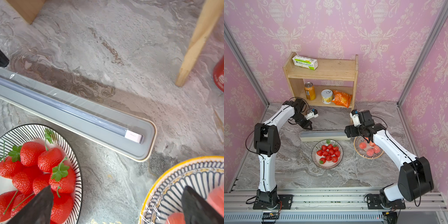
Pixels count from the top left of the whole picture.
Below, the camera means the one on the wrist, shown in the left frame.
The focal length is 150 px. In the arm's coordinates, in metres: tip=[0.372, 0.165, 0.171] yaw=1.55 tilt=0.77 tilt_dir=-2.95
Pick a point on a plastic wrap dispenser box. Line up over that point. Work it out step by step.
Plastic wrap dispenser box: at (63, 112)
Where the gripper would land: (134, 172)
Offset right in the image ≈ -0.101 m
Offset up in the image ≈ 0.083 m
Image right, in the arm's axes = (cos(yaw), sin(yaw)) = (cos(1.55), sin(1.55)) = (0.021, 1.000)
Image up, in the arm's axes = (-sin(yaw), cos(yaw)) = (-1.000, 0.021)
Move = offset right · image right + offset up · image up = -0.101 · (0.021, 1.000) + 0.083 · (-1.000, 0.021) = (-0.085, -0.099) m
Target = tip + move = (0.372, 0.165) + (-0.085, -0.099) = (0.287, 0.066) m
Length of the move = √((-0.085)² + (-0.099)²) = 0.130 m
Lined up before the move (within 0.02 m)? 0.130 ≥ 0.02, so no
